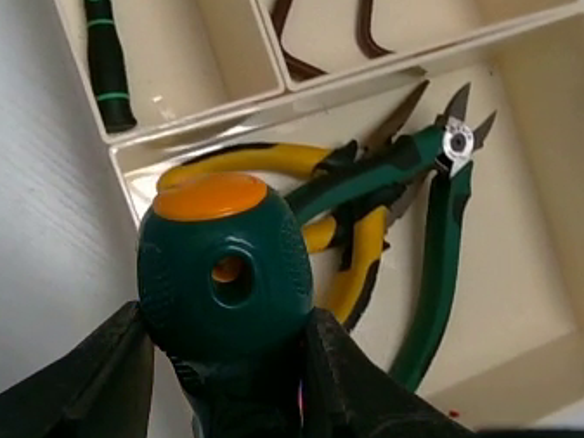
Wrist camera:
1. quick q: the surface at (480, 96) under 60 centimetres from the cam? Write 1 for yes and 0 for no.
1
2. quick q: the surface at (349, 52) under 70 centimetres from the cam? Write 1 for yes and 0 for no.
1
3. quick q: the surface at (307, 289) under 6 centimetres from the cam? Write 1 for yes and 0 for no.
0
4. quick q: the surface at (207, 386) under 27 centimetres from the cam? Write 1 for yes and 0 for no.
1
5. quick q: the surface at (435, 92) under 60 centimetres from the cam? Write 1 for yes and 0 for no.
1
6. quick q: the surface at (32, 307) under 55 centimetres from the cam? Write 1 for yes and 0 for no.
1
